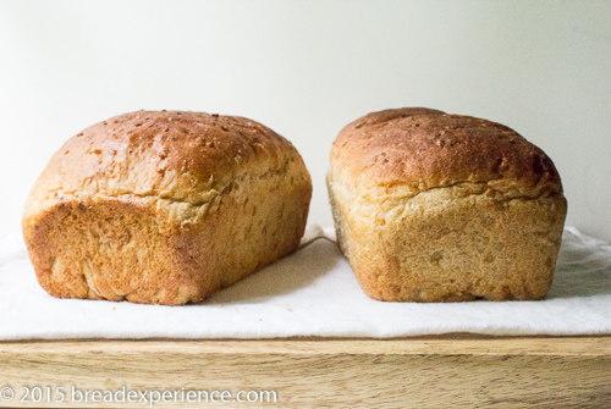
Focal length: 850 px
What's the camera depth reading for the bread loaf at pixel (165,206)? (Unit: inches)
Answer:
17.3 inches
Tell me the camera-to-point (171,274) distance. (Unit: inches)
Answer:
17.7 inches
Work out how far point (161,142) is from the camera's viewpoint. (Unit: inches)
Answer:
17.9 inches
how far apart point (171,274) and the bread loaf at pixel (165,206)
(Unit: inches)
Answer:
1.4 inches
